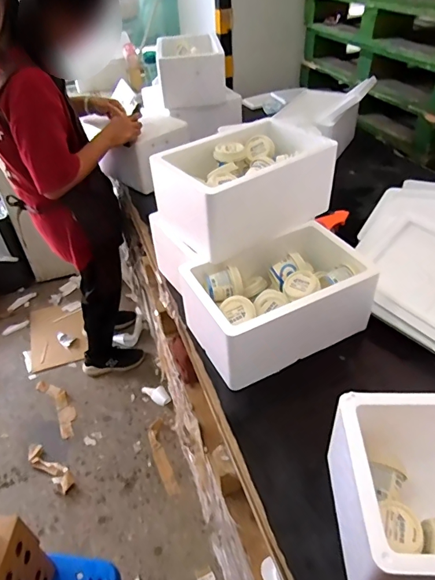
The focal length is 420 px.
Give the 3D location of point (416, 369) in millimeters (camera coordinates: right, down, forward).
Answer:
(396, 157, 841)

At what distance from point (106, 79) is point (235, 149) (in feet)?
5.267

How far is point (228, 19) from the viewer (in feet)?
6.314

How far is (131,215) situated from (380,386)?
2.944 feet

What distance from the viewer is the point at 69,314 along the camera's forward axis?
2104 millimetres

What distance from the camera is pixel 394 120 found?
1.760m

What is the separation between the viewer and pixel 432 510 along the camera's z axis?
2.051ft

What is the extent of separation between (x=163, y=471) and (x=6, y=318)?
114.7cm

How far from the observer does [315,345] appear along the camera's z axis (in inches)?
34.23

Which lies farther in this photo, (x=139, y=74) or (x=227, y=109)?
(x=139, y=74)

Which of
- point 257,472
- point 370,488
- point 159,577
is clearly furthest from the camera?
point 159,577

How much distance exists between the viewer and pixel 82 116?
137.0 centimetres

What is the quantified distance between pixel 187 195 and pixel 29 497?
1.265 meters

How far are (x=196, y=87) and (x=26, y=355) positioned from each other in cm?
135.7

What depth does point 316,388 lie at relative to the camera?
2.676 ft

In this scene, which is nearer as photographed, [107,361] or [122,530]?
[122,530]

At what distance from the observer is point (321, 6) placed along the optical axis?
6.078 feet

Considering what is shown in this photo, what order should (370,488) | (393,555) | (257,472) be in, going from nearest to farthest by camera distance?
(393,555) → (370,488) → (257,472)

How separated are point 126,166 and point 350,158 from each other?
0.773 meters

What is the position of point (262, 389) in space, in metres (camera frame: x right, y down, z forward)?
(0.088, 0.191, 0.815)

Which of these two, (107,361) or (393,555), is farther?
(107,361)

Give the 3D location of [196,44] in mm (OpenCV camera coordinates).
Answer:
(-73, -853, 1469)

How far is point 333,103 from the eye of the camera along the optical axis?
134.8cm
